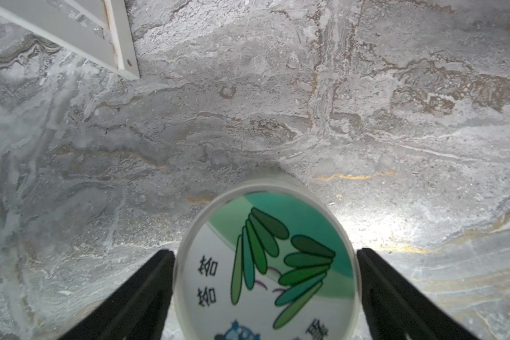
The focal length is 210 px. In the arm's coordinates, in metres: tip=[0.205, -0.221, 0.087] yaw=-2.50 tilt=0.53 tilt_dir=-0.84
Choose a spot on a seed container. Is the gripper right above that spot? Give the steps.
Seed container: at (267, 269)
Where the gripper would land: (266, 262)
Error right in the image ≈ 0.001 m
Error up in the image ≈ 0.000 m
Image right, in the arm's axes = (cos(yaw), sin(yaw)) = (cos(-2.50), sin(-2.50)) = (-0.801, -0.598)
Image up, in the arm's axes = (-sin(yaw), cos(yaw)) = (0.598, -0.801)
Move = error right × image right + error up × image up = 0.001 × (-0.801, -0.598) + 0.000 × (0.598, -0.801) = (-0.001, -0.001) m
New position = tip + move = (0.205, -0.221) + (-0.001, -0.001) = (0.204, -0.222) m
Length of the move = √((-0.001)² + (-0.001)²) = 0.001 m
Lined up (within 0.02 m)? 0.001 < 0.02, so yes
